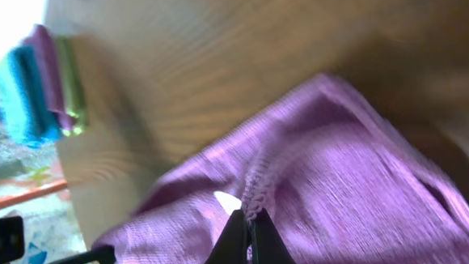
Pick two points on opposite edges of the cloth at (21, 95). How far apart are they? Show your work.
Actual size ≈ 14.1 cm
Edge pixels: (7, 54), (38, 146)
Size in the image = √((38 - 7)² + (146 - 54)²) = 97 px
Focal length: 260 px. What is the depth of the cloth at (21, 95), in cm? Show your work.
Depth = focal length · actual size / size in the image = 260 · 14.1 / 97 = 37.8 cm
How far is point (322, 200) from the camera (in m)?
0.130
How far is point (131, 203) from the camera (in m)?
0.378
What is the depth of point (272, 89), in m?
0.148
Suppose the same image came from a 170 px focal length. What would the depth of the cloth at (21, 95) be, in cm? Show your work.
Depth = focal length · actual size / size in the image = 170 · 14.1 / 97 = 24.7 cm
